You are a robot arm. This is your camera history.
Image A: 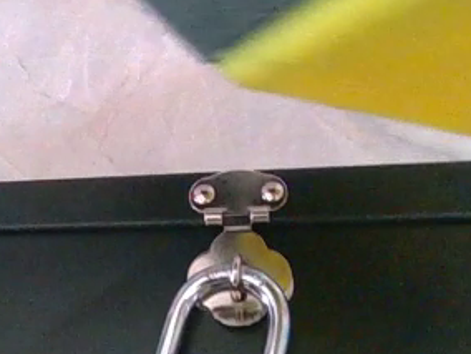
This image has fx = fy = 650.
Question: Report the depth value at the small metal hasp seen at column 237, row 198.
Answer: ~15.2 centimeters

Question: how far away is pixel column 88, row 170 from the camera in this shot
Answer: ~38.5 centimeters

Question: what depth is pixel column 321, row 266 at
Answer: ~14.7 centimeters

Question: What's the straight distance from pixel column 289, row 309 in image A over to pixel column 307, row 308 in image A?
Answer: ~0.6 centimeters

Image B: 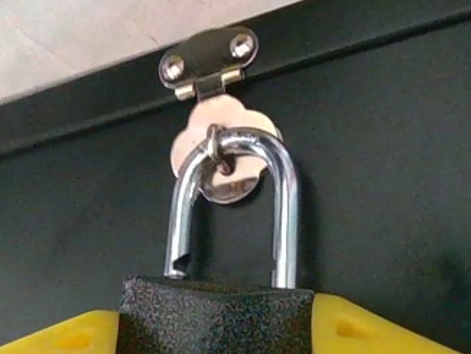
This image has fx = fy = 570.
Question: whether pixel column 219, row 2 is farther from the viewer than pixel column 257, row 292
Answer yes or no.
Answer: yes

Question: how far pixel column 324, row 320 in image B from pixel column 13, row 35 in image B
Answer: ~38.0 centimeters

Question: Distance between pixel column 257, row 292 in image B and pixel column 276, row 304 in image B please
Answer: ~0.3 centimeters

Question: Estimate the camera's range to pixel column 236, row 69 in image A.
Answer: ~7.7 centimeters

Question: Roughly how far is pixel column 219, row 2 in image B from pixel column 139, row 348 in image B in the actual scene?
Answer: ~29.5 centimeters

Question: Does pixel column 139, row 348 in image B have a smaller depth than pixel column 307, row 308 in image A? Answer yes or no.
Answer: yes

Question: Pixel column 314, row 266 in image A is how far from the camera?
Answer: ~14.7 centimeters

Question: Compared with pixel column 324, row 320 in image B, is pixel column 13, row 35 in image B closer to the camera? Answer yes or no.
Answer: no

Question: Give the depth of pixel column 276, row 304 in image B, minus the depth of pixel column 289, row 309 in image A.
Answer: -5.6 centimeters

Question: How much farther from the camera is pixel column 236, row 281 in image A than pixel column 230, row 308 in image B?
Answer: 6.0 centimeters

